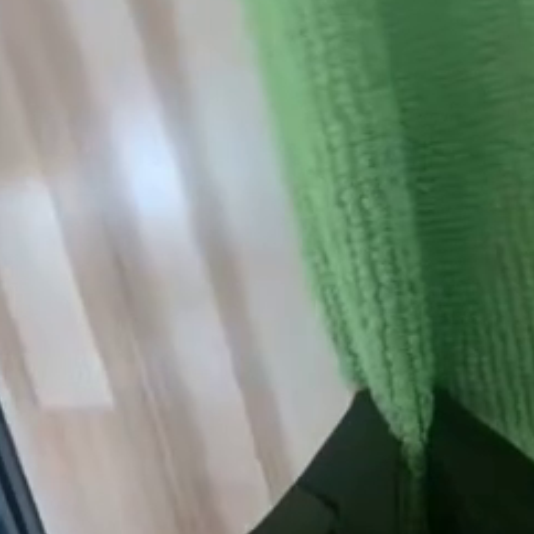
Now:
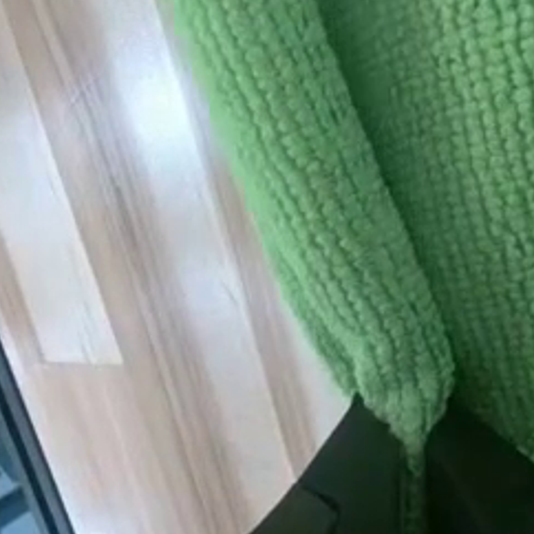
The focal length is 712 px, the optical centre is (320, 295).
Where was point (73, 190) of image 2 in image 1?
[76, 255]
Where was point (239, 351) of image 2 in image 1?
[222, 394]
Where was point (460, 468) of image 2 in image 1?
on the gripper
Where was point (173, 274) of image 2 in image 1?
[164, 327]
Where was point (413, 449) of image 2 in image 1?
on the gripper
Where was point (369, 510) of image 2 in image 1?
on the gripper
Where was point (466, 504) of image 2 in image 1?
on the gripper
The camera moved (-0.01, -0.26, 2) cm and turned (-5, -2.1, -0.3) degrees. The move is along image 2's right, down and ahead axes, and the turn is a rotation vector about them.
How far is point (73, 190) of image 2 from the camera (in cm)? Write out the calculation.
Match in image 1: (76, 255)
Lens distortion: small
Without the rotation = (76, 255) rotated by (5, 2.1, 0.3) degrees = (103, 192)
Disparity in x = 103 - 73 = 30 px
Pixels from centre = 103 - 320 = -217 px
Depth = (focal length * move right - pixels from centre * move ahead) / disparity = (712 * (-0.01) - (-217) * 2) / 30 = (-7.12 - (-434)) / 30 = 426.88 / 30 = 14.2 cm
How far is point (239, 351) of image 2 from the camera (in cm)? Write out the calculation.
Match in image 1: (222, 394)
Lens distortion: small
Without the rotation = (222, 394) rotated by (5, 2.1, 0.3) degrees = (249, 331)
Disparity in y = 331 - 351 = -20 px
Pixels from centre = 331 - 295 = 36 px
Depth = (focal length * move down - pixels from centre * move ahead) / disparity = (712 * (-0.26) - 36 * 2) / (-20) = (-185.12 - 72) / (-20) = -257.12 / (-20) = 12.9 cm
